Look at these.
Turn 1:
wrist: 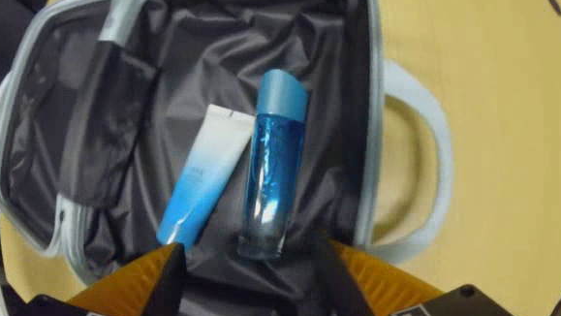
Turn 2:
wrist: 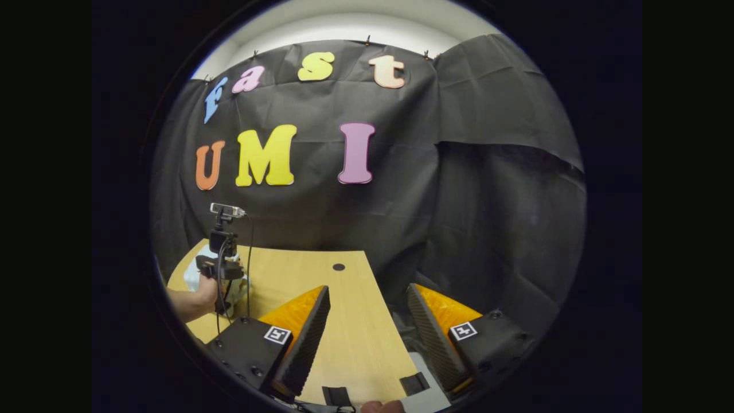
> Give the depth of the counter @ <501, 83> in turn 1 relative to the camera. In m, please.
0.228 metres
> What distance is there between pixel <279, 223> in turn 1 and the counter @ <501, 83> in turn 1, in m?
0.248 metres
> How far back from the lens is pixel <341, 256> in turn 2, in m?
0.869 metres
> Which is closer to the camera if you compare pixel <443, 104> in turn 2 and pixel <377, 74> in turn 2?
pixel <377, 74> in turn 2
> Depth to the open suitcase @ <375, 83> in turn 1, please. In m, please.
0.168 metres
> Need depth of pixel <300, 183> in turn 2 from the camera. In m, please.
0.776 metres
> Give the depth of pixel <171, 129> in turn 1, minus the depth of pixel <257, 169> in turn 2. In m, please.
-0.461 metres
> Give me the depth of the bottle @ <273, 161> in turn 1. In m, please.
0.214 metres
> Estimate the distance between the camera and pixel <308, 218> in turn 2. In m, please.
0.836 metres
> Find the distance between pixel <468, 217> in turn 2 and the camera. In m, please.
0.824 metres
